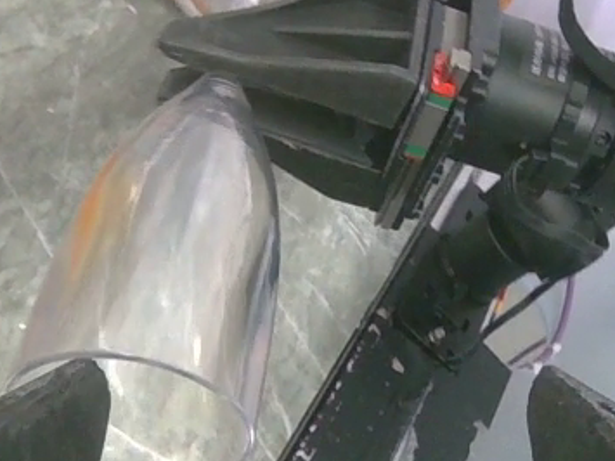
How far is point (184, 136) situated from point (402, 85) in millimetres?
72

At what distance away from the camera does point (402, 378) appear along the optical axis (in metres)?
0.533

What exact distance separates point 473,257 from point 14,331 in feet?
1.095

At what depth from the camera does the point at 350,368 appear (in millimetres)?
514

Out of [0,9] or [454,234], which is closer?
[0,9]

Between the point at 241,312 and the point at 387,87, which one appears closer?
the point at 241,312

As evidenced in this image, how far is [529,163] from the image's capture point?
10.54 inches

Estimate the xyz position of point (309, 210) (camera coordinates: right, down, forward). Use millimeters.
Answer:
(2, -14, 572)

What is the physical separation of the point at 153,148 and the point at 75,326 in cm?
5.3

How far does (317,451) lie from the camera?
1.527 ft

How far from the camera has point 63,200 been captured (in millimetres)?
465

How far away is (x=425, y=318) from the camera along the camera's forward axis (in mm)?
564

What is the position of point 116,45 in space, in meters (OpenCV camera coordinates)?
(-0.136, -0.131, 0.553)

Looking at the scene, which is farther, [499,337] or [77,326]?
[499,337]

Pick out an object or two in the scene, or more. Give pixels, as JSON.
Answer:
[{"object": "clear wine glass", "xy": [172, 269]}]

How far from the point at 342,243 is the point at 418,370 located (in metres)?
0.112

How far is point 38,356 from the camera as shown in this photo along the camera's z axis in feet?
0.521

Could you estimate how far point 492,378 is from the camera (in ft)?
1.908
